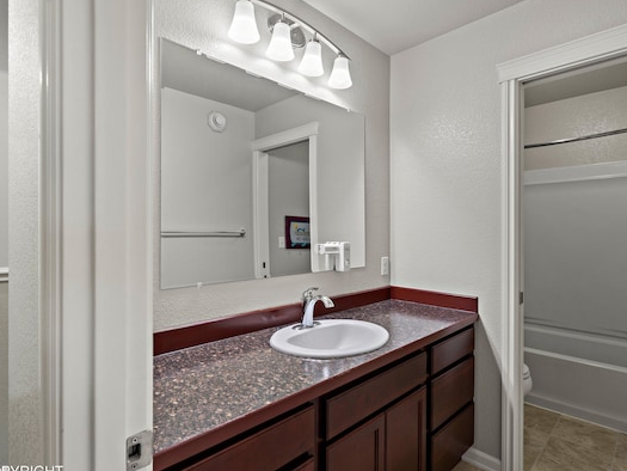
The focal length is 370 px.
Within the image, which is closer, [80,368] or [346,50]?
[80,368]

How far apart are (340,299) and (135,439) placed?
4.98 feet

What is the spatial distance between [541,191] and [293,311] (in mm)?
2510

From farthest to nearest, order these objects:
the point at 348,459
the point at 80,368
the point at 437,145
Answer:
the point at 437,145 > the point at 348,459 > the point at 80,368

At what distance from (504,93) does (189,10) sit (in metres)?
1.52

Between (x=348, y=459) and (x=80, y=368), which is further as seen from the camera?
(x=348, y=459)

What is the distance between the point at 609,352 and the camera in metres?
2.76

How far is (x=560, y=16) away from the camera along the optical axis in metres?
1.75

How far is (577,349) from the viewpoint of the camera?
9.49ft

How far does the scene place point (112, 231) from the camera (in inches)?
21.0

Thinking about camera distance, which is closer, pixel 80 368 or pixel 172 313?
pixel 80 368

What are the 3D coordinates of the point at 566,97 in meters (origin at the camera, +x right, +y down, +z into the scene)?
(2.01, -1.09, 2.96)

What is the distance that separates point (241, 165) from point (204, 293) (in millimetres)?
563

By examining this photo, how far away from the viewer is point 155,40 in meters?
1.35

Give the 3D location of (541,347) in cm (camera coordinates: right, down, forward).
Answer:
(187, 92, 304)

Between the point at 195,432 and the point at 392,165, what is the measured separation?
195cm

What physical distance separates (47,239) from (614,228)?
3.47 meters

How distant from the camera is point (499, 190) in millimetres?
1921

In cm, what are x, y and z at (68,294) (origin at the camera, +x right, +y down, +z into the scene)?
(-33, 8, 50)

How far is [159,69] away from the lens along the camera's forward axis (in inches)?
53.3

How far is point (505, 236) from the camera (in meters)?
1.89

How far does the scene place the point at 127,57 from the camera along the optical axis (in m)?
0.54

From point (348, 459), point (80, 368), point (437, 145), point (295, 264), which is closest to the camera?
point (80, 368)
